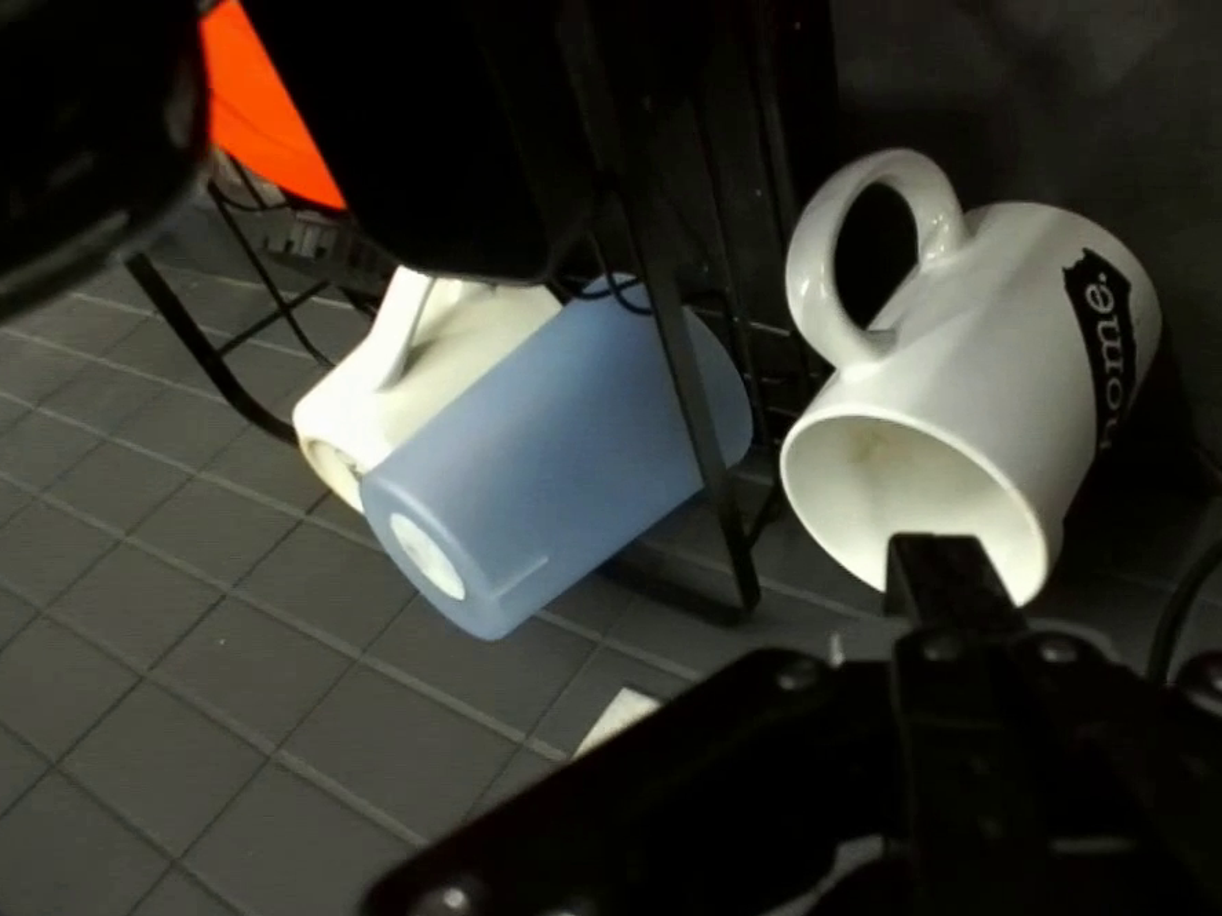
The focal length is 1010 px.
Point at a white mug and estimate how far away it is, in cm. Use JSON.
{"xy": [1000, 345], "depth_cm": 28.0}
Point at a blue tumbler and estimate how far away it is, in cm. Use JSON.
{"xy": [568, 456], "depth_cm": 34.2}
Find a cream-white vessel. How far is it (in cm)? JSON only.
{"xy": [464, 353], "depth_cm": 38.1}
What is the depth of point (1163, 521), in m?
0.366
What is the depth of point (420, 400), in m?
0.368
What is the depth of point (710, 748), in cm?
10.5
